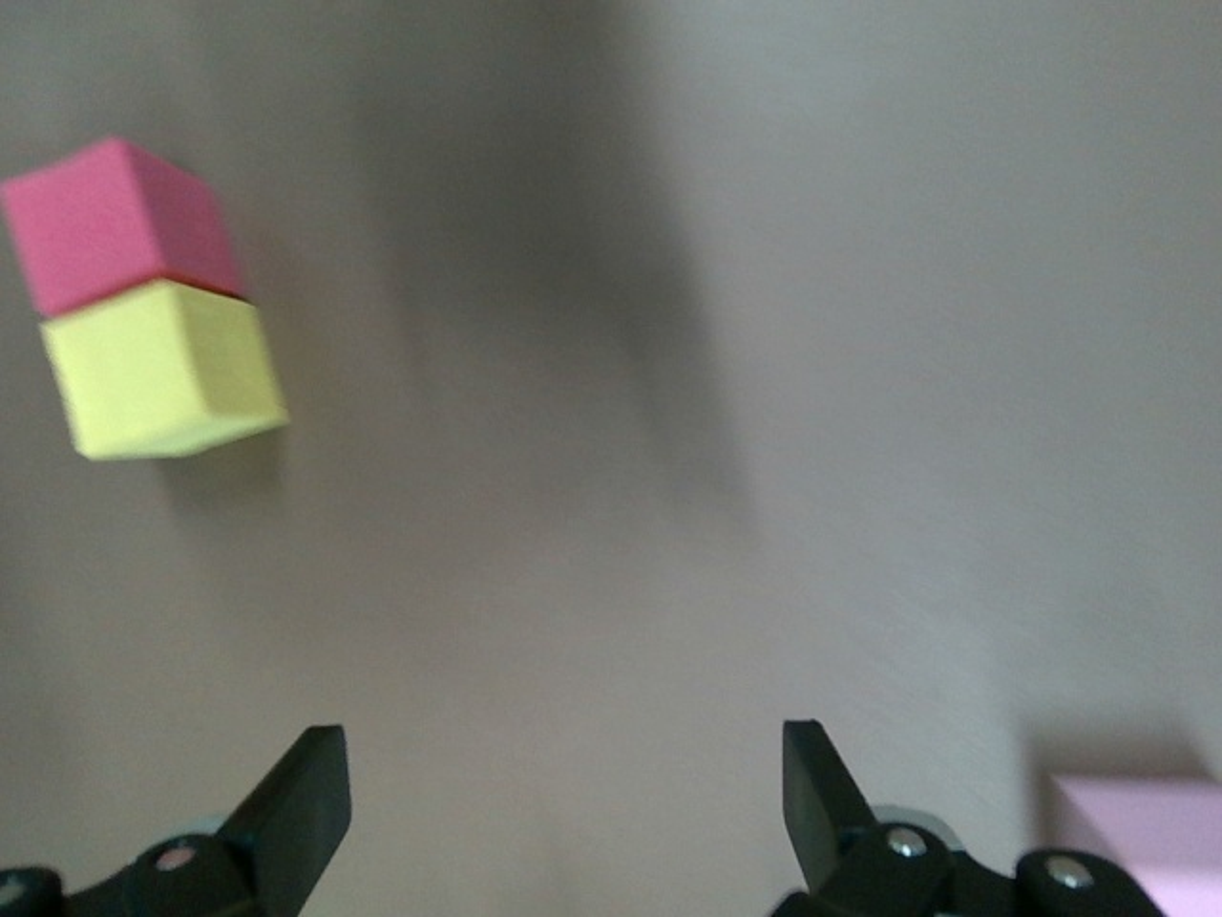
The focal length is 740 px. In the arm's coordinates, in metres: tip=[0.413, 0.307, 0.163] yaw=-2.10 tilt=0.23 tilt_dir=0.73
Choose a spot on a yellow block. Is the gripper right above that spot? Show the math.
Yellow block: at (163, 367)
Spot straight below the gripper: (671, 579)
Error right in the picture ≈ -0.205 m
Error up in the picture ≈ 0.095 m
Picture right, in the arm's axes = (cos(yaw), sin(yaw)) = (cos(-2.10), sin(-2.10)) = (-0.505, -0.863)
Picture up, in the arm's axes = (-sin(yaw), cos(yaw)) = (0.863, -0.505)
Move = error right · picture right + error up · picture up = -0.205 · (-0.505, -0.863) + 0.095 · (0.863, -0.505) = (0.186, 0.129) m
New position = tip + move = (0.413, 0.307) + (0.186, 0.129) = (0.599, 0.436) m
Distance to move = √(0.186² + 0.129²) = 0.226 m
Lined up (within 0.02 m)? 0.226 ≥ 0.02, so no
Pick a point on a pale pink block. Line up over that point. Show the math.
Pale pink block: at (1156, 826)
Spot straight below the gripper: (671, 579)
Error right in the picture ≈ 0.186 m
Error up in the picture ≈ -0.087 m
Picture right, in the arm's axes = (cos(yaw), sin(yaw)) = (cos(-2.10), sin(-2.10)) = (-0.505, -0.863)
Picture up, in the arm's axes = (-sin(yaw), cos(yaw)) = (0.863, -0.505)
Move = error right · picture right + error up · picture up = 0.186 · (-0.505, -0.863) + (-0.087) · (0.863, -0.505) = (-0.169, -0.117) m
New position = tip + move = (0.413, 0.307) + (-0.169, -0.117) = (0.244, 0.190) m
Distance to move = √((-0.169)² + (-0.117)²) = 0.206 m
Lined up before the move (within 0.02 m)? 0.206 ≥ 0.02, so no
